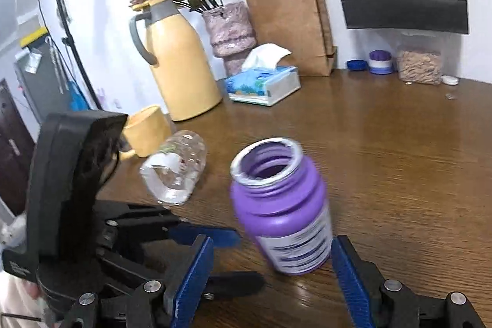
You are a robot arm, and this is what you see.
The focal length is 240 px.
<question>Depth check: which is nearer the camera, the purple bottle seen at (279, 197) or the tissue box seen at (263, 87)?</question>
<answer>The purple bottle.</answer>
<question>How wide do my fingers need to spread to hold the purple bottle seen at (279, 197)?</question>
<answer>5.7 cm.</answer>
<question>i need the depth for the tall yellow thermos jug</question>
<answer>42.8 cm.</answer>
